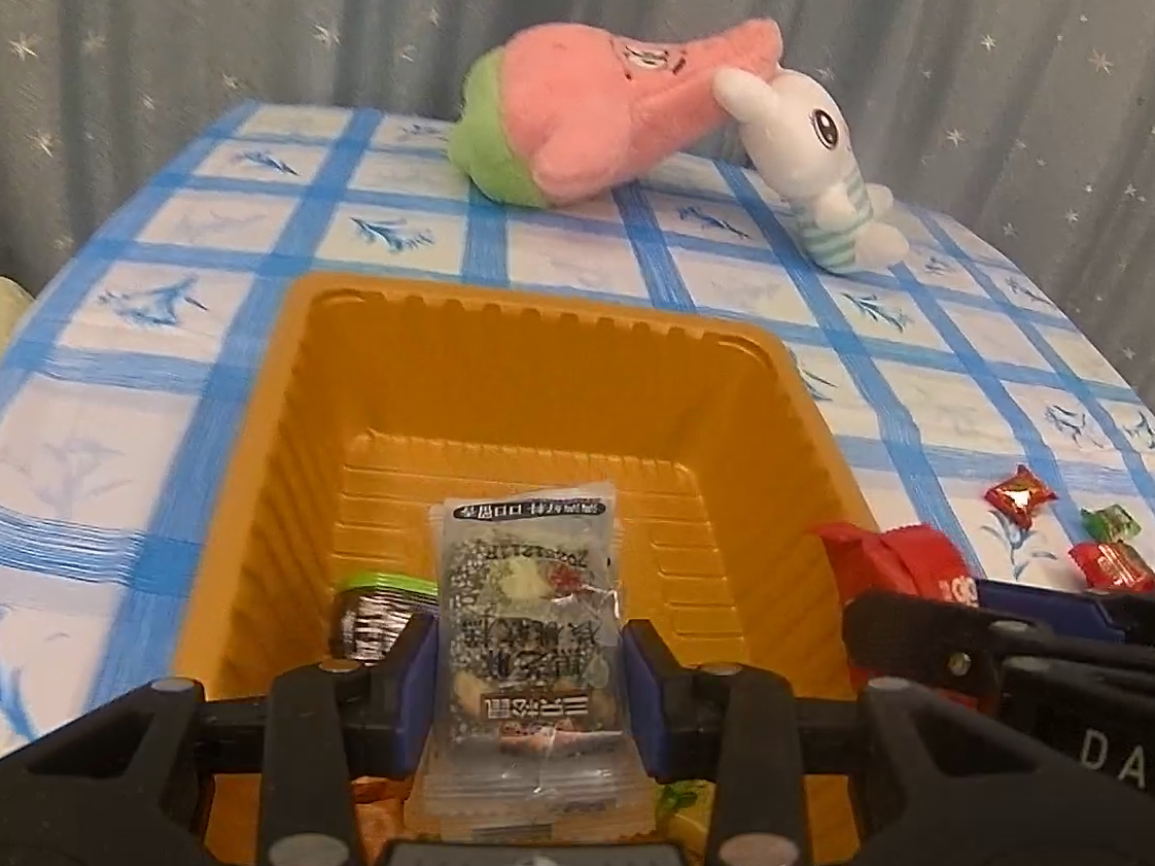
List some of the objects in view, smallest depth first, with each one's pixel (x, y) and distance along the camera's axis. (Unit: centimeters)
- orange plastic bin: [374, 404], 32.6 cm
- green wrapped candy: [1111, 523], 36.4 cm
- red wrapped candy: [1017, 497], 37.0 cm
- pink plush toy: [558, 113], 46.8 cm
- white plush toy: [796, 136], 47.3 cm

